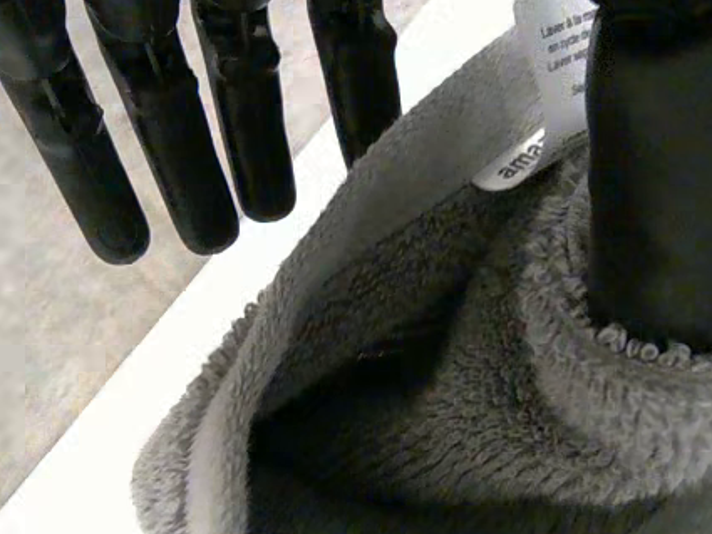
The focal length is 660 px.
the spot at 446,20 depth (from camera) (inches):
29.5
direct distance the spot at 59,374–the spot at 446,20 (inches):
21.5
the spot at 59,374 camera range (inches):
23.1
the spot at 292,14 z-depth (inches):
30.3
